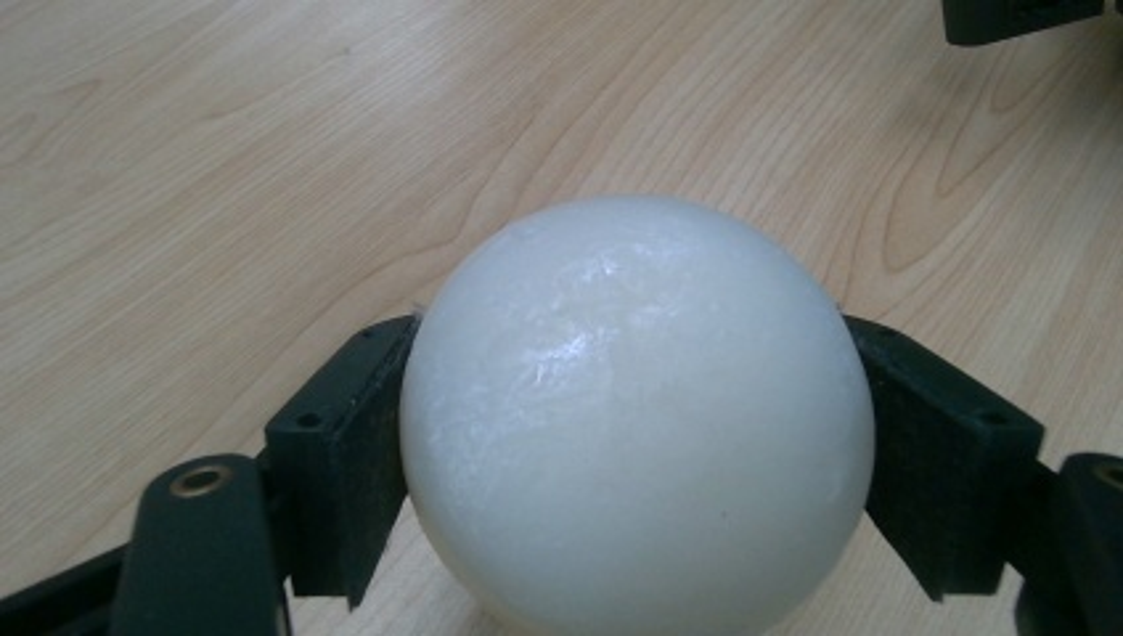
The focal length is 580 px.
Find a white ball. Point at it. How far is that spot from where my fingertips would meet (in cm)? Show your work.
Where the fingertips would meet: at (610, 356), depth ≈ 11.4 cm
White ball: at (636, 414), depth ≈ 6.6 cm
Forward = object depth − fingertip depth = 6.6 − 11.4 = -4.8 cm
Right of the fingertips ≈ -0.1 cm
Down from the fingertips ≈ 0.4 cm
Distance = √(forward² + right² + down²) = √((-4.8)² + (-0.1)² + 0.4²) = 4.8 cm
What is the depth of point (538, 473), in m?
0.066
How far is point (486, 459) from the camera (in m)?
0.068
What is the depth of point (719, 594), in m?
0.065
